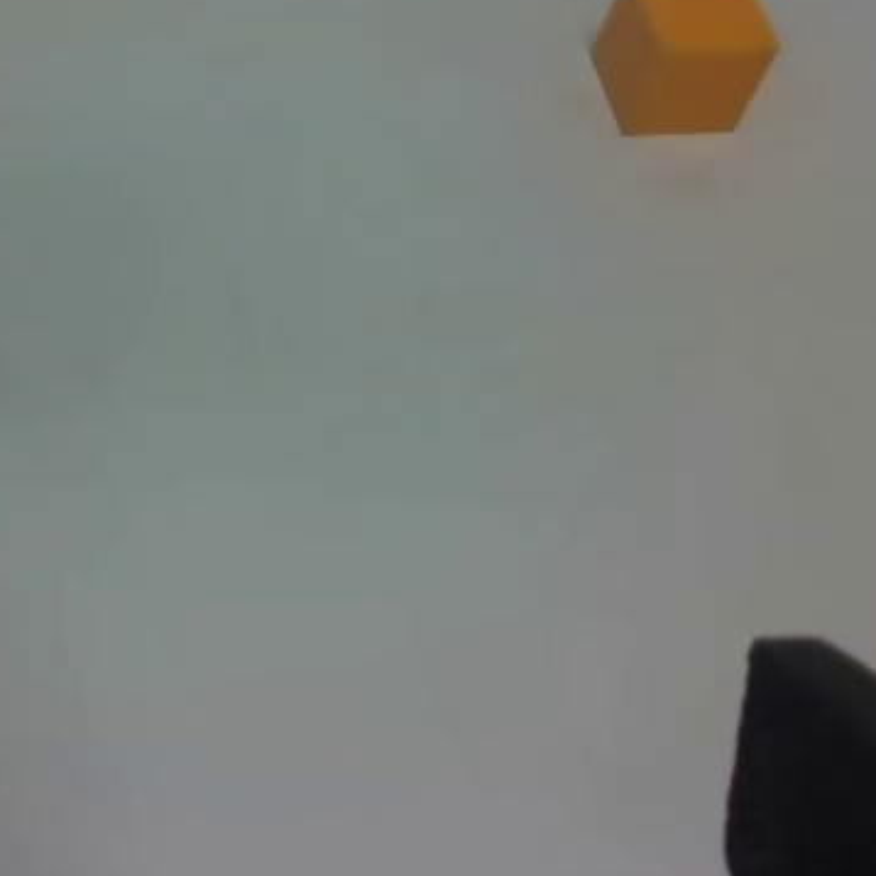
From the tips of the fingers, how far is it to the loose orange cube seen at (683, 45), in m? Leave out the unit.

0.388

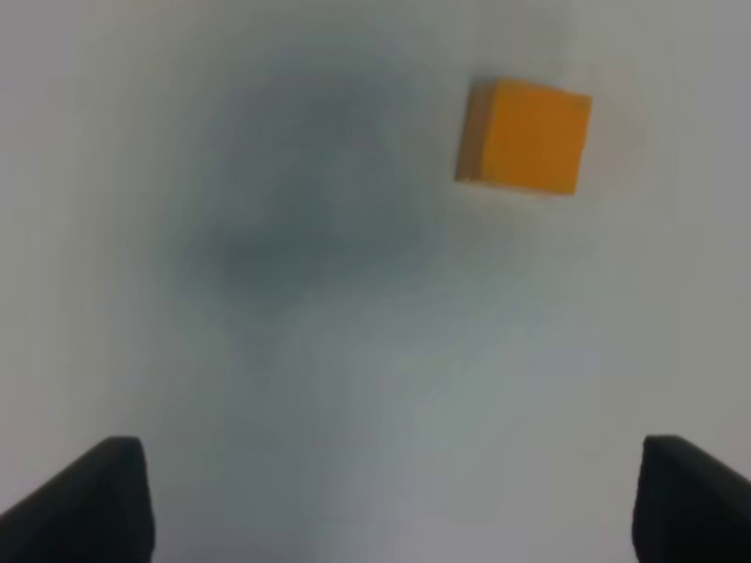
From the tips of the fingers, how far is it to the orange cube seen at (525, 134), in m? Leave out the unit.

0.196

